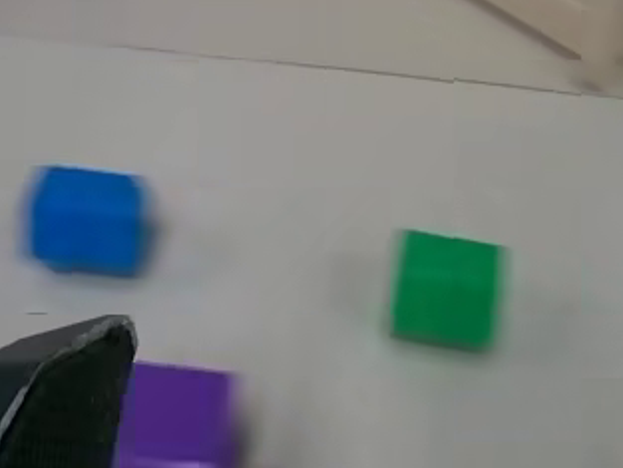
range to the spot at pixel 104,297	0.233 m
range to the spot at pixel 126,333	0.102 m
range to the spot at pixel 116,407	0.097 m
range to the spot at pixel 478,351	0.224 m
range to the spot at pixel 448,303	0.207 m
range to the spot at pixel 178,253	0.249 m
depth to the spot at pixel 108,226	0.222 m
